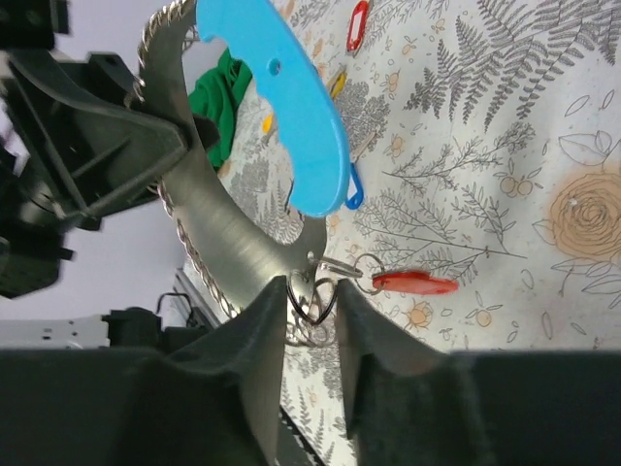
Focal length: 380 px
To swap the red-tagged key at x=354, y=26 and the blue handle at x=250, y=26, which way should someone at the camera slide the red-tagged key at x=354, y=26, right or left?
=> left
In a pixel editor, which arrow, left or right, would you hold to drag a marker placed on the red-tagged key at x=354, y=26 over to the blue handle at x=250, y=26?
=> left
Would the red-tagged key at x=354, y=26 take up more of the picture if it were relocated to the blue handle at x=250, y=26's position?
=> yes
